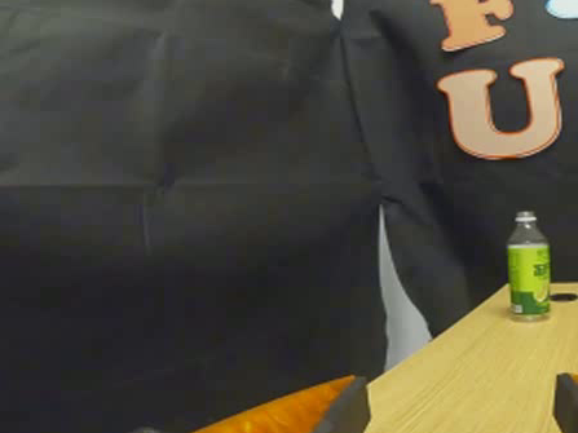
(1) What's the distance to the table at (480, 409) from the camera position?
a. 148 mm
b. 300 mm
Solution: b
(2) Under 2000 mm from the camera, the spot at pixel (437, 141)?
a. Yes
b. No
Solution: a
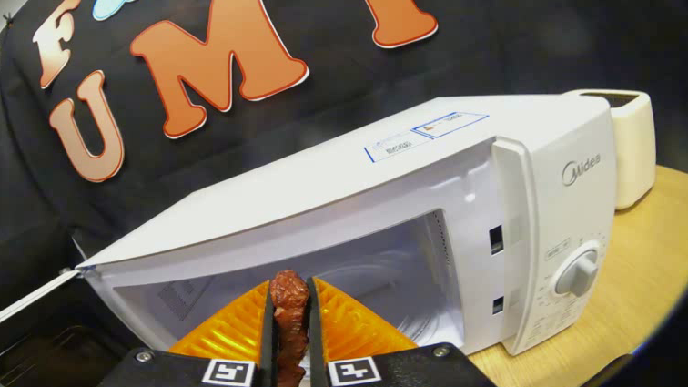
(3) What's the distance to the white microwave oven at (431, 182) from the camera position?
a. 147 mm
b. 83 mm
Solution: a
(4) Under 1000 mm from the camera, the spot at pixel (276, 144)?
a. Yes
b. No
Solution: a
